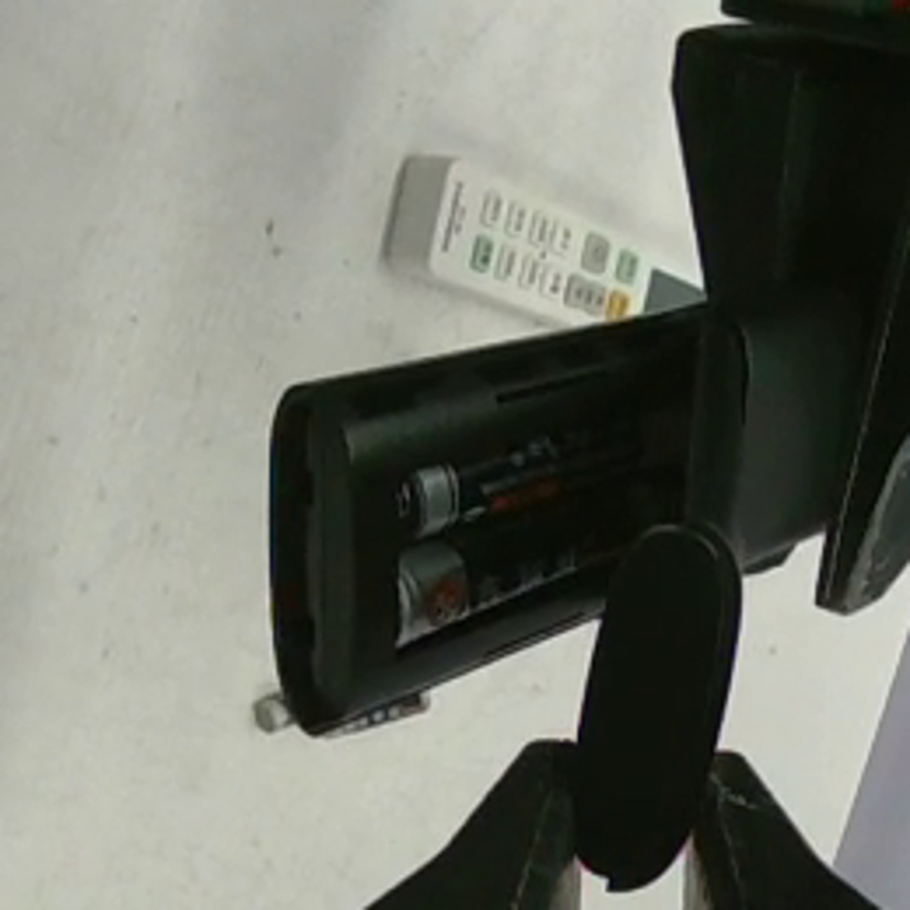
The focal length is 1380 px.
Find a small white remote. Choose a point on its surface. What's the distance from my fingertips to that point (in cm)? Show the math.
Where the fingertips would meet: pixel (627, 778), depth ≈ 14.9 cm
Small white remote: pixel (477, 239), depth ≈ 41.1 cm
Forward = object depth − fingertip depth = 41.1 − 14.9 = 26.2 cm
Right of the fingertips ≈ -5.0 cm
Down from the fingertips ≈ -12.7 cm
Distance = √(forward² + right² + down²) = √(26.2² + (-5.0)² + (-12.7)²) = 29.5 cm
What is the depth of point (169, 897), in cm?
40.2
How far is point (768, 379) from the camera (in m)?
0.17
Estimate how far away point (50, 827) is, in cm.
36.5
